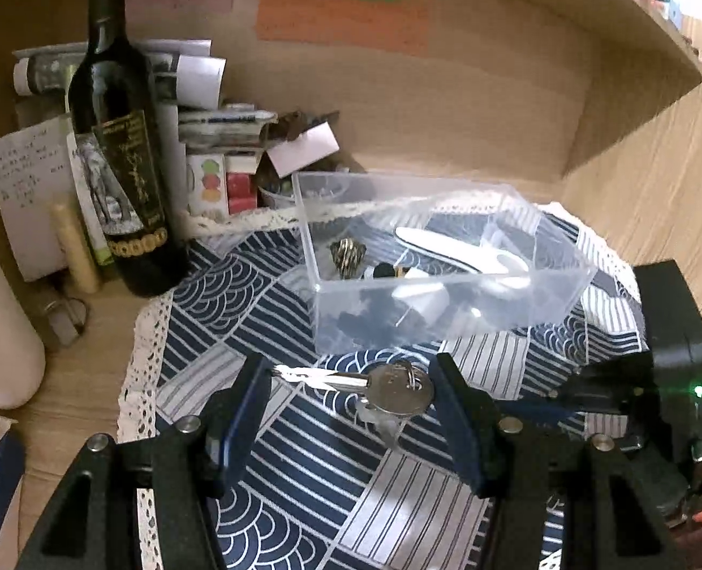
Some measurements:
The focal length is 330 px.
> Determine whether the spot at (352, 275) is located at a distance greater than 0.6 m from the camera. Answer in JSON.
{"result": false}
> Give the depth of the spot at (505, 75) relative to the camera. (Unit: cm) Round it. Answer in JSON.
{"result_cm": 36}
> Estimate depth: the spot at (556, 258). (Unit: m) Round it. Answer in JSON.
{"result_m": 0.29}
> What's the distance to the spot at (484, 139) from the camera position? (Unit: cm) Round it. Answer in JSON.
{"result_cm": 43}
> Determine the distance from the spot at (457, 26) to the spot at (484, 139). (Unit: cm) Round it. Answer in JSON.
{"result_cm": 18}
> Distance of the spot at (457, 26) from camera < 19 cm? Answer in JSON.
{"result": false}
